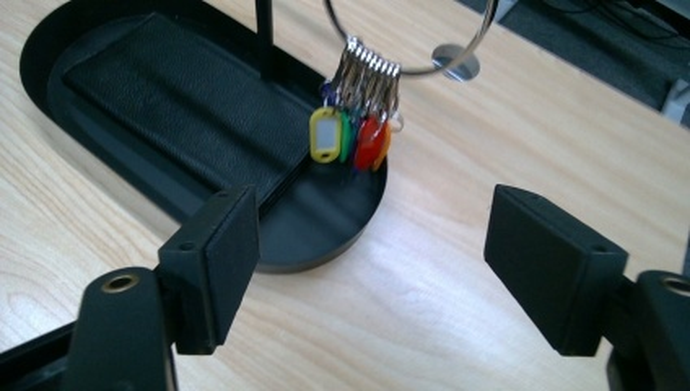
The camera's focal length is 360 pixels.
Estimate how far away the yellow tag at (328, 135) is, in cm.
26.4
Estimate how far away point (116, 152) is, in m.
0.260
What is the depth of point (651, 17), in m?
1.505
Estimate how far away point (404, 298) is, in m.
0.247
